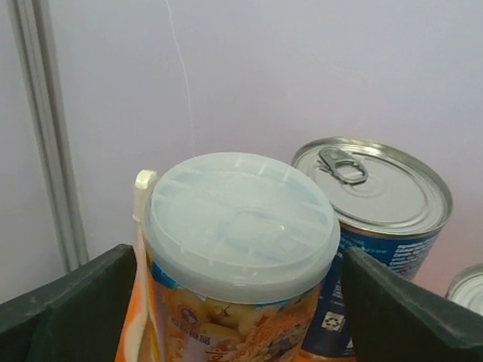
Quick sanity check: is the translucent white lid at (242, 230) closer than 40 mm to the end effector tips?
yep

